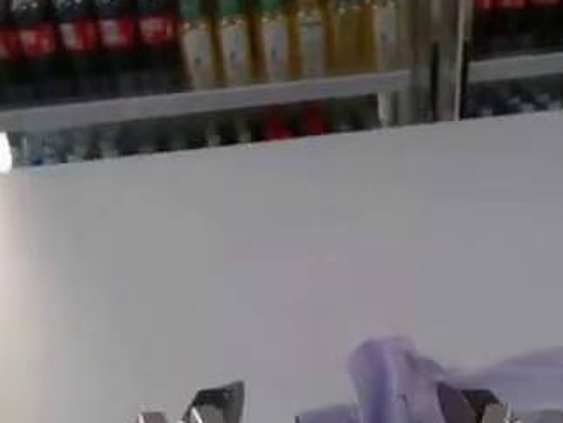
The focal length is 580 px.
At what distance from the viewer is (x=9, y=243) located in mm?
491

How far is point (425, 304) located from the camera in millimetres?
367

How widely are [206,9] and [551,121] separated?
0.701 metres

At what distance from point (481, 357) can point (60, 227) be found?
36.2 cm

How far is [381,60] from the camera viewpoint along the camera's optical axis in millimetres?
1149

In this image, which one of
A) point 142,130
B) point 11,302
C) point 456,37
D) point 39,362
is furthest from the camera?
point 142,130

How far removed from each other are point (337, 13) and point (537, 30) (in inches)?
16.38

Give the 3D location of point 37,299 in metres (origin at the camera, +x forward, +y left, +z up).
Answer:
(0.413, 0.173, -0.063)

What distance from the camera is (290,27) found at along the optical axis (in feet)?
3.691

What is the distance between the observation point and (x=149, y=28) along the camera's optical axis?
3.563 ft

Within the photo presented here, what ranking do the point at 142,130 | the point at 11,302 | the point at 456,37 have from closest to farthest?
the point at 11,302 < the point at 456,37 < the point at 142,130

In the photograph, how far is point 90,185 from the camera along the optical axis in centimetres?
57.8

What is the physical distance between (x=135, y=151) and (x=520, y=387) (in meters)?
1.120

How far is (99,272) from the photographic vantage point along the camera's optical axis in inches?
17.19

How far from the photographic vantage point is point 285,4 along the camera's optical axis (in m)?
1.120

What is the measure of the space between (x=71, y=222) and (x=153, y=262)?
0.115 metres

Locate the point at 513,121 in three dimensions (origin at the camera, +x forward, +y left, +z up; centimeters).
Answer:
(63.9, -25.7, 9.8)

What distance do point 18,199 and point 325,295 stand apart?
0.338m

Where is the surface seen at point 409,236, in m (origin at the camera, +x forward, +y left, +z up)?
(0.444, -0.099, -0.019)

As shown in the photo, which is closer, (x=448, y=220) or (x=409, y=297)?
(x=409, y=297)

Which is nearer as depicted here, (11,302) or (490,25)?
(11,302)

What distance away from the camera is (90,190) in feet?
1.868

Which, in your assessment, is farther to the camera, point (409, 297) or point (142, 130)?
point (142, 130)
